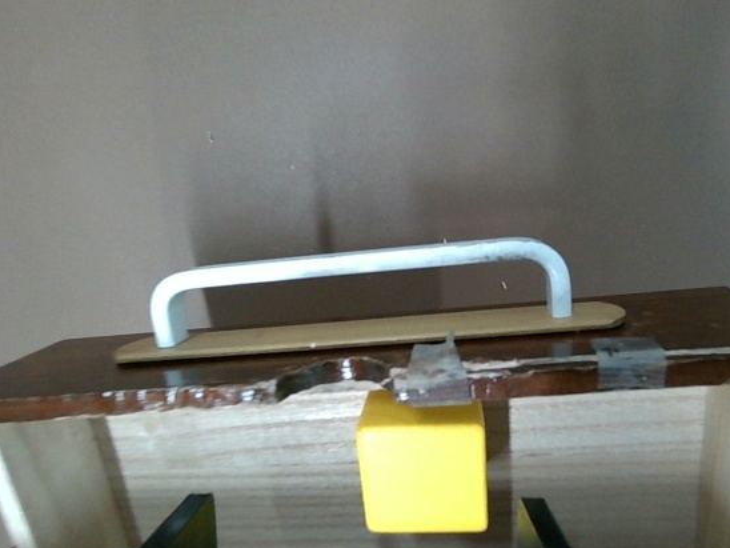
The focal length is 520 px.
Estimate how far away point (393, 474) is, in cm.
20.2
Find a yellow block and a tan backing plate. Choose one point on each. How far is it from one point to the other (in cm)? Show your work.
Yellow block: at (421, 456), depth ≈ 19.9 cm
Tan backing plate: at (516, 320), depth ≈ 19.5 cm
Gap in the image plane ≈ 6.3 cm
Depth gap = 19.9 − 19.5 = 0.4 cm
Distance = √(gap in the image plane² + depth gap²) = √(6.3² + 0.4²) = 6.3 cm
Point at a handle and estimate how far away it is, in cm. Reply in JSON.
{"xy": [448, 254], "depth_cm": 19.1}
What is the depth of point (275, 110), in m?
0.324
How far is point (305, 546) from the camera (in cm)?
27.9
